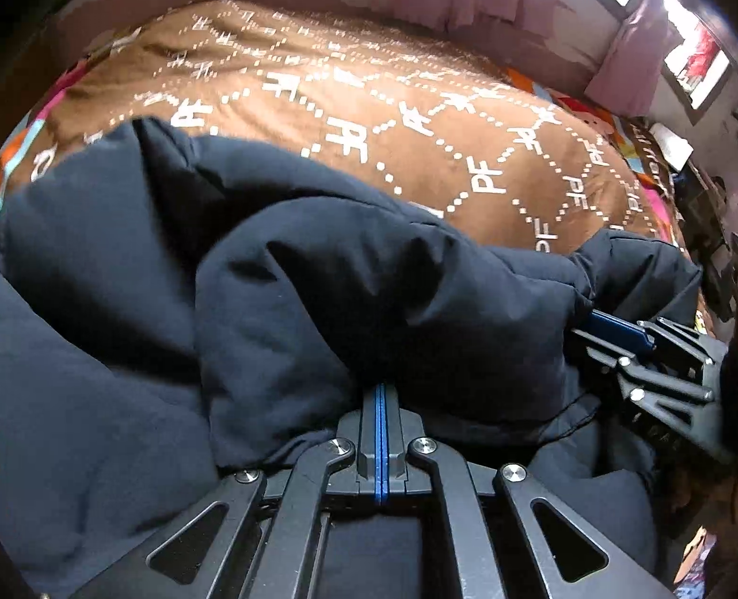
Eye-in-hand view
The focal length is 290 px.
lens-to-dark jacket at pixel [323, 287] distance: 90 millimeters
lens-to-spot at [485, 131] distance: 205 millimeters
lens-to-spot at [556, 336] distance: 115 millimeters
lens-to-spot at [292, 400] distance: 86 millimeters
